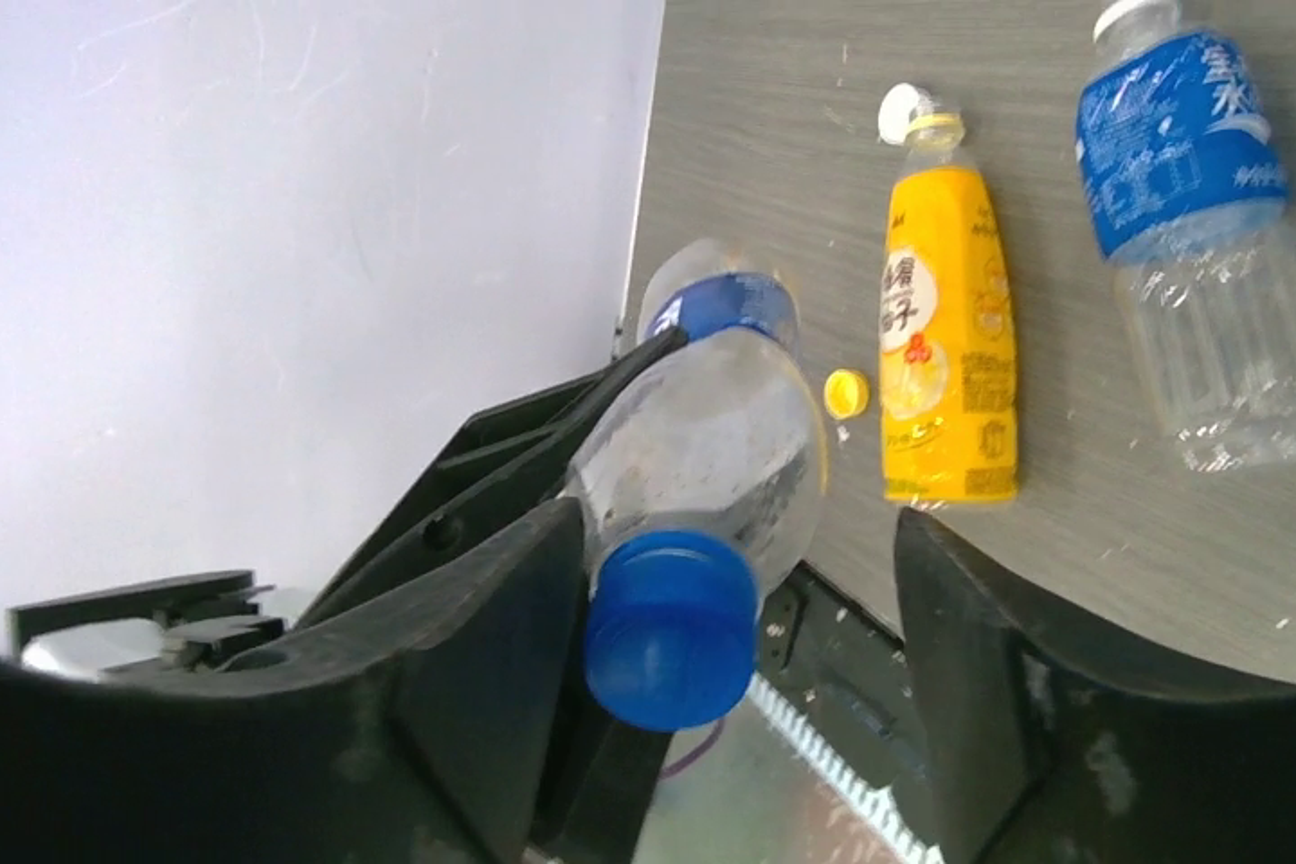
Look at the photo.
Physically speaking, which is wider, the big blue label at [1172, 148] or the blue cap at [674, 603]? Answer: the big blue label
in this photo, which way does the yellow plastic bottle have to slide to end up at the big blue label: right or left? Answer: right
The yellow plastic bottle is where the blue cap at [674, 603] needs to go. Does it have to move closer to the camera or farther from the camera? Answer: farther
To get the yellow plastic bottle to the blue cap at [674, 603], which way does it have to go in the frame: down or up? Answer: down
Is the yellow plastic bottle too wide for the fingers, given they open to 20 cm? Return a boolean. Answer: false
